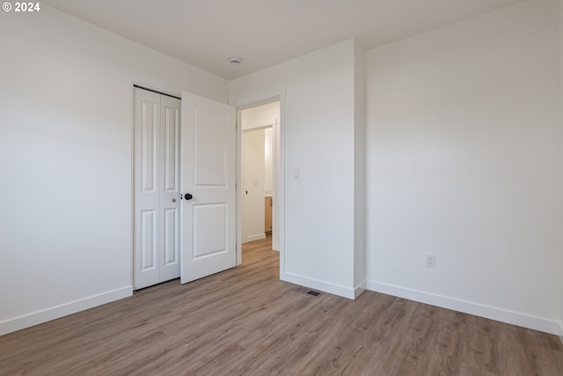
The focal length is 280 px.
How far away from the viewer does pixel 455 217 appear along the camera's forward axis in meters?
2.35

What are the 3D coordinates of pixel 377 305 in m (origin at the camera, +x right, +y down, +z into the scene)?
(0.85, 1.04, 2.43)

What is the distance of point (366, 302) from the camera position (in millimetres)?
2502

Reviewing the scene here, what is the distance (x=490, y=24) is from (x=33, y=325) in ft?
13.8

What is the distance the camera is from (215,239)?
327 cm

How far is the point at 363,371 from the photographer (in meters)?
1.58

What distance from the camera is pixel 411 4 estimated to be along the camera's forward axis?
2100mm

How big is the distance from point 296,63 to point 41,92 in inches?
88.8

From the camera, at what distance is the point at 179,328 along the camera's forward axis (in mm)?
2033

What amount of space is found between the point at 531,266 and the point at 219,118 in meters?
3.22

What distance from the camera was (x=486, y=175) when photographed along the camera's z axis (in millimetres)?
2209

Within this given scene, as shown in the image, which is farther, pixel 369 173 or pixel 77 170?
pixel 369 173

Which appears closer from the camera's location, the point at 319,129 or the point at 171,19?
the point at 171,19

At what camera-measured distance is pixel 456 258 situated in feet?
7.68

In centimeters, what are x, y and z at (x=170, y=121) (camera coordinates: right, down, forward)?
(-122, -73, 302)

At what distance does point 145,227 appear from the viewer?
281cm

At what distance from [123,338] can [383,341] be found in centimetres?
179

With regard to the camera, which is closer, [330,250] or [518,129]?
[518,129]

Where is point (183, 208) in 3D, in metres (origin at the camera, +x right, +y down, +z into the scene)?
(-1.04, 0.21, 2.93)

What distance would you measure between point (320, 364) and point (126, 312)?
1660 millimetres

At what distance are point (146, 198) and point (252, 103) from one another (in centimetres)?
163
